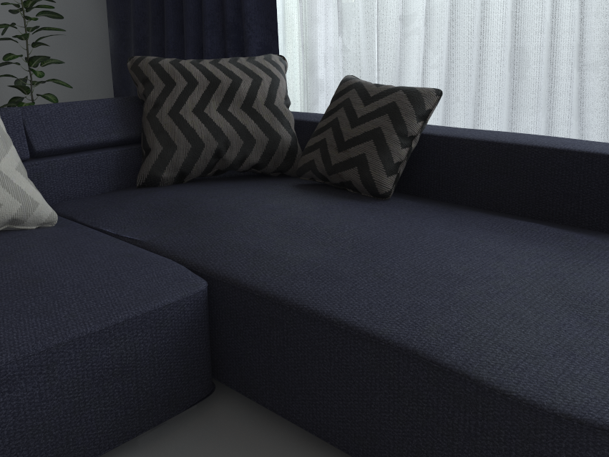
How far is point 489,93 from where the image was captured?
2.45 m

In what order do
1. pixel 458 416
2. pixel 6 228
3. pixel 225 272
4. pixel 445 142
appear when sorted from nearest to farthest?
1. pixel 458 416
2. pixel 225 272
3. pixel 6 228
4. pixel 445 142

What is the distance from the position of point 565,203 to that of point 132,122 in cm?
143

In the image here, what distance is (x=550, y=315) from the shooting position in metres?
1.16

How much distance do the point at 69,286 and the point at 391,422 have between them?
69 cm

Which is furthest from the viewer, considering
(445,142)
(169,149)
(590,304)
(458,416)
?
(169,149)

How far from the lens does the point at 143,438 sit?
1367 millimetres

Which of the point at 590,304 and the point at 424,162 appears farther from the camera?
the point at 424,162

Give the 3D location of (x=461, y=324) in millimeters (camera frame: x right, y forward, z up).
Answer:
(273, 1122, -165)

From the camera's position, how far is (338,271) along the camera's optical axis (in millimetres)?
1347

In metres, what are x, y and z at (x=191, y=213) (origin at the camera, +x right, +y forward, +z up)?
(-0.31, 1.76, 0.04)

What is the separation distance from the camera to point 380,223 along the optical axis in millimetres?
1606

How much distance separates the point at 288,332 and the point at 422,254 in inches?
13.8

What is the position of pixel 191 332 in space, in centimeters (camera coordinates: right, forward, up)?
(-24, 136, -22)

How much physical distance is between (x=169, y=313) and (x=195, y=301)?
0.07 meters

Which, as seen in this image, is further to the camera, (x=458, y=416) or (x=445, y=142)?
(x=445, y=142)

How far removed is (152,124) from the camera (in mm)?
2117

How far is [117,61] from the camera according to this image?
4.13 metres

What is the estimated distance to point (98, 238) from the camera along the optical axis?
1.64m

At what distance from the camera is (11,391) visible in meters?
1.10

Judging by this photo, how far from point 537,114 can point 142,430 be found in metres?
1.80

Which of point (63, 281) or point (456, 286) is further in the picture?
point (63, 281)

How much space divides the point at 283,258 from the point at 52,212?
2.32 ft
